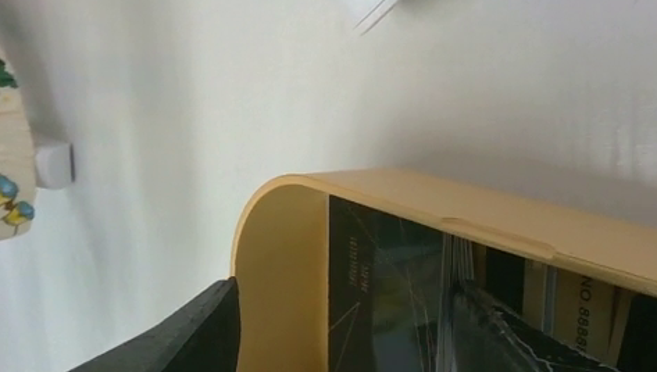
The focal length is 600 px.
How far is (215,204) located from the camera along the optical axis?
27.9 centimetres

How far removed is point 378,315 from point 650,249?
0.244 feet

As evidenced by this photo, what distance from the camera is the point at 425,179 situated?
168 millimetres

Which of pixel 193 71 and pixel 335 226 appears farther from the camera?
pixel 193 71

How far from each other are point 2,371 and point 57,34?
0.496 m

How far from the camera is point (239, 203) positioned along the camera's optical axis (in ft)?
0.863

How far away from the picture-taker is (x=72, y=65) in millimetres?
410

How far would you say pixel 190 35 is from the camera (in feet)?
0.923

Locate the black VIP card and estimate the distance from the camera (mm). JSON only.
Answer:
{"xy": [382, 361], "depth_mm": 161}

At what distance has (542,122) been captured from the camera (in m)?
0.149

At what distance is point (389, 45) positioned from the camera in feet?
0.613

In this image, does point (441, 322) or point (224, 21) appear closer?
point (441, 322)

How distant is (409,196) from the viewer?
0.138 meters

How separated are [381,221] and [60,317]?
0.432m

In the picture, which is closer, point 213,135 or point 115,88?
point 213,135

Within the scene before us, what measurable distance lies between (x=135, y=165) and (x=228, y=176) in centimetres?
10.3

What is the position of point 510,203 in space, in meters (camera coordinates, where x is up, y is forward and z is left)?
(-0.004, 0.143, -0.044)

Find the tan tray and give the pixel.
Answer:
(271,306)

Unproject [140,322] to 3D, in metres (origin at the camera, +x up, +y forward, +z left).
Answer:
(-0.084, 0.367, 0.115)
